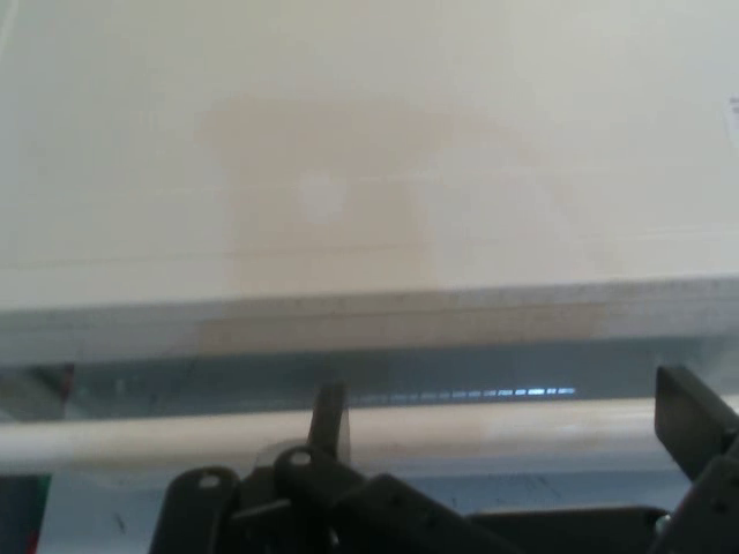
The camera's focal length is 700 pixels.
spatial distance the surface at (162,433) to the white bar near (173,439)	5 millimeters.
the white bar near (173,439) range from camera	270 millimeters.
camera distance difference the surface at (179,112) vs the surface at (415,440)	44 millimeters.
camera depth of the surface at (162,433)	271 millimeters.
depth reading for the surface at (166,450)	270 millimeters.
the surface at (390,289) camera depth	265 millimeters.
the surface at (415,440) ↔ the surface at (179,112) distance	174 millimeters.
